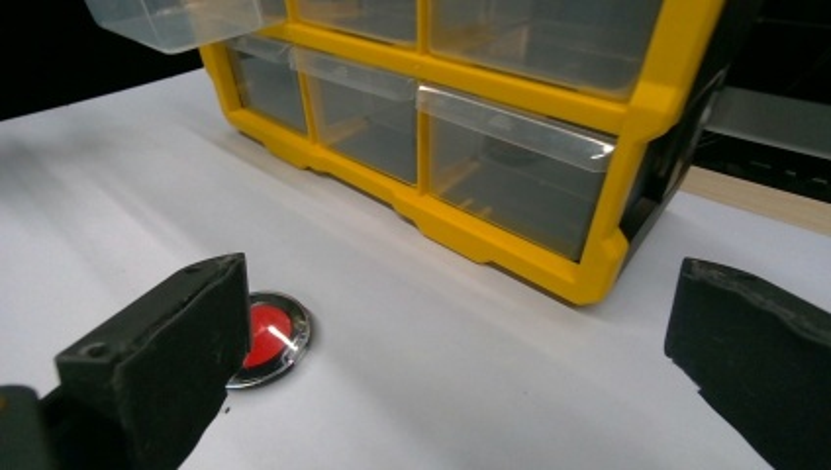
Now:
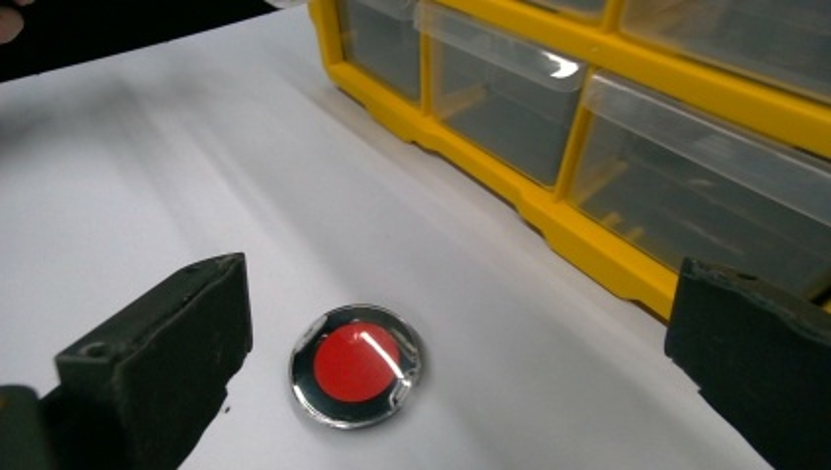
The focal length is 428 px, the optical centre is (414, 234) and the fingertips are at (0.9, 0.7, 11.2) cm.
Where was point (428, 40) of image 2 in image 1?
[304, 77]
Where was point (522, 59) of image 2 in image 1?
[373, 82]
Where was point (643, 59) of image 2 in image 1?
[448, 69]
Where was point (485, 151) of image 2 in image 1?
[364, 165]
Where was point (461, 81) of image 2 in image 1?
[342, 113]
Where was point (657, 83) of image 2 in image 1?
[461, 85]
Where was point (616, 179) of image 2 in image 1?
[470, 174]
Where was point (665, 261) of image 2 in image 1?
[509, 228]
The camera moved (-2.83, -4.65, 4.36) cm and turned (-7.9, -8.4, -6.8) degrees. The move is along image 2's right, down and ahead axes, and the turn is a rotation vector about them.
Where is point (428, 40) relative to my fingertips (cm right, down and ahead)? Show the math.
Same point in image 1: (304, 77)
Lens distortion: small
Corrected for the turn = (304, 77) rotated by (7.9, 8.4, 6.8) degrees = (387, 2)
Parallax in x = 387 − 428 = -41 px
Pixels from centre = 387 − 414 = -27 px
Depth = (focal length × move right − pixels from centre × move ahead) ÷ parallax = (428 × (-2.83) − (-27) × 4.36) ÷ (-41) = (-1211.24 − (-117.72)) ÷ (-41) = -1093.52 ÷ (-41) = 26.7 cm
Right of the camera ≈ 0.8 cm
Down from the camera ≈ -12.2 cm
Offset = (right, down, depth) − fingertips = (0.8, -12.2, 26.7) − (0.9, 0.7, 11.2) = (-0.1, -12.9, 15.5) cm
Between the fingers? no
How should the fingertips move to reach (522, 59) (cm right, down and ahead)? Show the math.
Same point in image 1: (373, 82)
Lens distortion: small
Corrected for the turn = (373, 82) rotated by (7.9, 8.4, 6.8) degrees = (458, 11)
Parallax in x = 458 − 522 = -64 px
Pixels from centre = 458 − 414 = 44 px
Depth = (focal length × move right − pixels from centre × move ahead) ÷ parallax = (428 × (-2.83) − 44 × 4.36) ÷ (-64) = (-1211.24 − 191.84) ÷ (-64) = -1403.08 ÷ (-64) = 21.9 cm
Right of the camera = (x − centre x) × depth ÷ focal length = (522 − 414) × 21.9 ÷ 428 = 5.5 cm
Down from the camera = (y − centre y) × depth ÷ focal length = (59 − 234) × 21.9 ÷ 428 = -9.0 cm
Offset = (right, down, depth) − fingertips = (5.5, -9.0, 21.9) − (0.9, 0.7, 11.2) = (4.6, -9.7, 10.7) cm
Between the fingers? no
